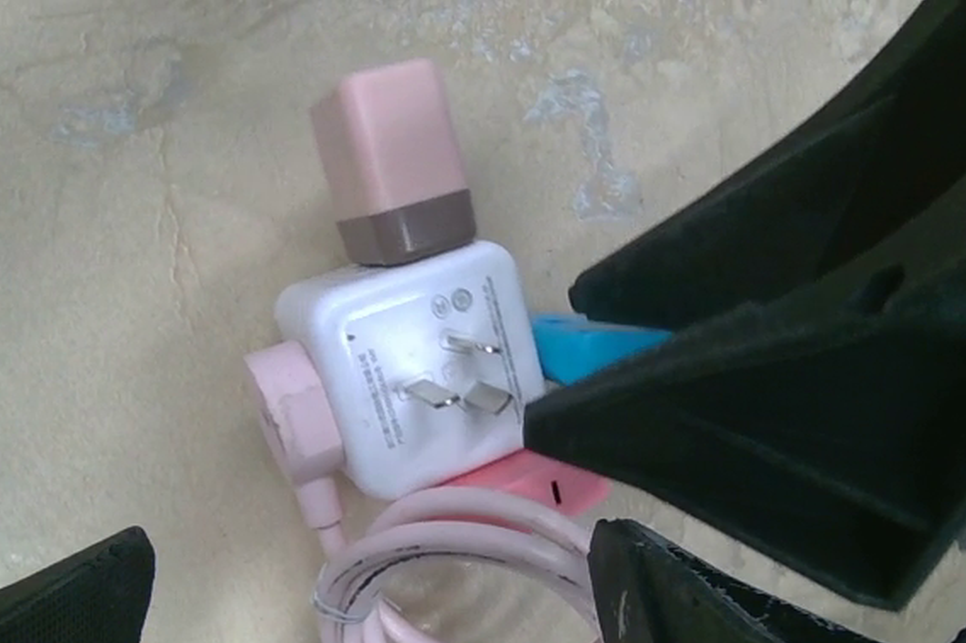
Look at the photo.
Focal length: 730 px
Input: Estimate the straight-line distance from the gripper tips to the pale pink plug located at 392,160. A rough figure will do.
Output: 9 centimetres
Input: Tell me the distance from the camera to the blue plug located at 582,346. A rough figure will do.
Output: 19 centimetres
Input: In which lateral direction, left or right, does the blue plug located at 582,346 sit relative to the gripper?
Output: right
